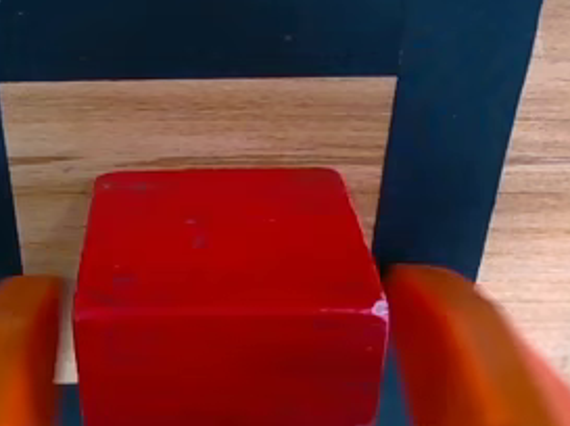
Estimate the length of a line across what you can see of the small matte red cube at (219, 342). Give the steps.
True size ~ 3.9 cm
Endpoints: (76, 342), (387, 342)
Apparent size = 387 - 76 = 311 px
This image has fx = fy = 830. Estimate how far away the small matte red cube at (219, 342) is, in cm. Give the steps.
Depth = focal length * true size / apparent size = 830 * 3.9 / 311 = 10.4 cm
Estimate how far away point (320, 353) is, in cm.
10.4
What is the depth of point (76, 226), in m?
0.142
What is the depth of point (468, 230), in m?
0.143
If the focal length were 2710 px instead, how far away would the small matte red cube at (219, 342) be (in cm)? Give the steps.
Depth = focal length * true size / apparent size = 2710 * 3.9 / 311 = 34.0 cm
